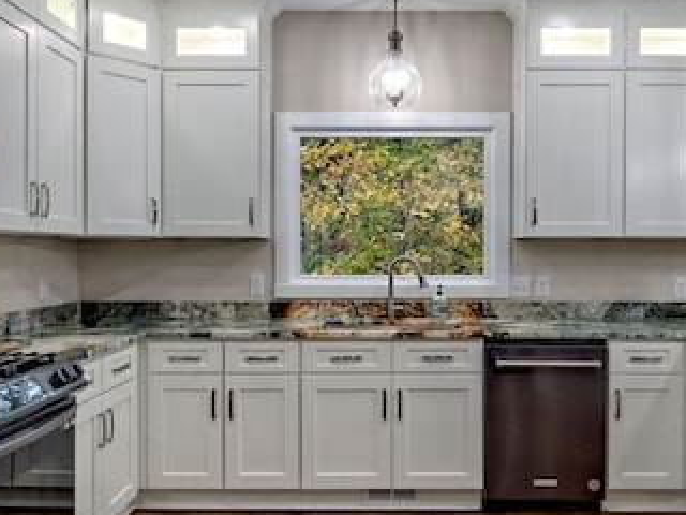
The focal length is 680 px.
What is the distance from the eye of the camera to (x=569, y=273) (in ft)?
12.4

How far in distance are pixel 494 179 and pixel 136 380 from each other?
7.09 ft

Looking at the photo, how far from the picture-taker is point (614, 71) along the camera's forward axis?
346 centimetres

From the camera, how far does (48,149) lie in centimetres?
304

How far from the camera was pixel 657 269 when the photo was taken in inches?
147

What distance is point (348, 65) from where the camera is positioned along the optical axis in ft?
12.7

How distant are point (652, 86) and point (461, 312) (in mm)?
1555

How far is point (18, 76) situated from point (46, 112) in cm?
25

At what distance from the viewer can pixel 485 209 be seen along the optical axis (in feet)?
12.6

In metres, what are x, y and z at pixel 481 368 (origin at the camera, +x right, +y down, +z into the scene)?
(0.67, 0.53, 3.23)

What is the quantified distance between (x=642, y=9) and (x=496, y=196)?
47.8 inches

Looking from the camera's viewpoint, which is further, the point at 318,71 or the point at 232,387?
the point at 318,71

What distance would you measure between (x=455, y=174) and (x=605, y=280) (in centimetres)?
104

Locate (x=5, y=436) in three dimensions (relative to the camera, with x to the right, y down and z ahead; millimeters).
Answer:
(-929, 496, 1950)

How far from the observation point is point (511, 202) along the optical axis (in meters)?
3.79

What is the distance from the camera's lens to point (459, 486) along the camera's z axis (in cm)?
323

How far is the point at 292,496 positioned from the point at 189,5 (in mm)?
2548

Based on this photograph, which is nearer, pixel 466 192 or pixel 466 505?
pixel 466 505

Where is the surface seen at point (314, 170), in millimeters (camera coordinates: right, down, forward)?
(-157, -498, 3933)

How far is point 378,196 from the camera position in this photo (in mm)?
3922
